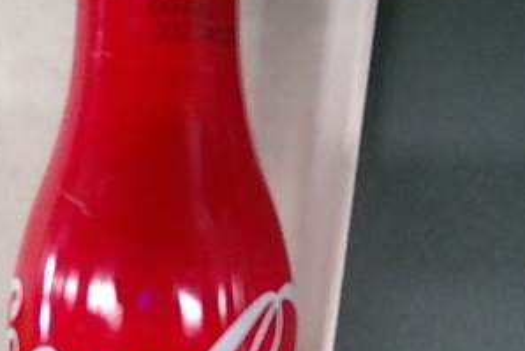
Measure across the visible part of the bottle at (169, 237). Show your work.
True size ≈ 3.9 cm
Endpoints: (23, 237), (280, 237)
Size in the image = 280 − 23 = 257 px
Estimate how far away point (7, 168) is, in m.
0.17
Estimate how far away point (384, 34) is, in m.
0.17
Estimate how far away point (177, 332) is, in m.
0.09
